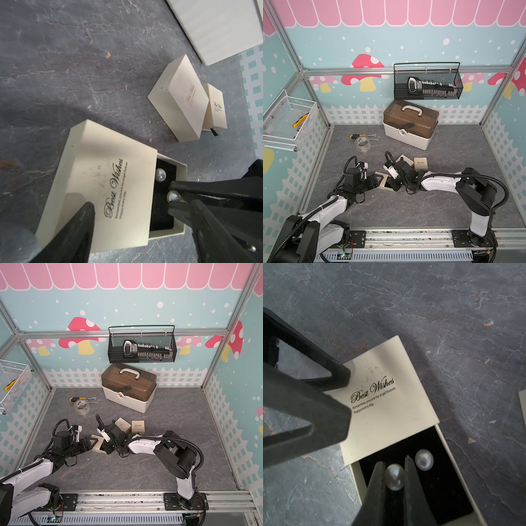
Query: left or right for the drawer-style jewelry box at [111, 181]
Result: Left
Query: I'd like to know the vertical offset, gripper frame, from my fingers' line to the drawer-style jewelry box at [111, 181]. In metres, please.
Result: Up 0.002 m
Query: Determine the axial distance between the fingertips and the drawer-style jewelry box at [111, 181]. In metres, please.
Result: ~0.021 m
